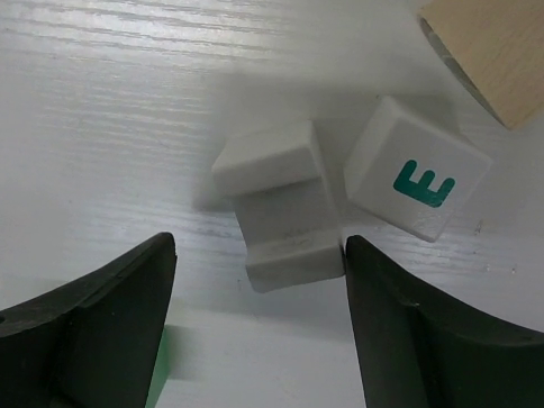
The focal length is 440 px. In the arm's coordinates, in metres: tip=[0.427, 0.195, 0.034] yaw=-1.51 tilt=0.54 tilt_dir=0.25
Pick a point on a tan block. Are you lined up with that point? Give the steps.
Tan block: pixel (508, 21)
Going straight down, the gripper lands at: (258, 244)
Gap right in the image ≈ 0.066 m
Gap up in the image ≈ 0.070 m
Image right, in the arm's axes = (cos(yaw), sin(yaw)) = (cos(-1.51), sin(-1.51)) = (0.061, -0.998)
Image up, in the arm's axes = (-sin(yaw), cos(yaw)) = (0.998, 0.061)
Move = gap right × image right + gap up × image up = 0.066 × (0.061, -0.998) + 0.070 × (0.998, 0.061) = (0.074, -0.062) m
Goal = tip + move = (0.427, 0.195) + (0.074, -0.062) = (0.501, 0.133) m
Distance to move = √(0.074² + (-0.062)²) = 0.097 m
Lined up (within 0.02 m)? 0.097 ≥ 0.02, so no
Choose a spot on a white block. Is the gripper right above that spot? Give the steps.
White block: pixel (269, 171)
Going straight down, the gripper lands at: (258, 244)
Gap right in the image ≈ 0.006 m
Gap up in the image ≈ 0.029 m
Image right, in the arm's axes = (cos(yaw), sin(yaw)) = (cos(-1.51), sin(-1.51)) = (0.061, -0.998)
Image up, in the arm's axes = (-sin(yaw), cos(yaw)) = (0.998, 0.061)
Move = gap right × image right + gap up × image up = 0.006 × (0.061, -0.998) + 0.029 × (0.998, 0.061) = (0.029, -0.004) m
Goal = tip + move = (0.427, 0.195) + (0.029, -0.004) = (0.456, 0.191) m
Distance to move = √(0.029² + (-0.004)²) = 0.029 m
Lined up (within 0.02 m)? 0.029 ≥ 0.02, so no
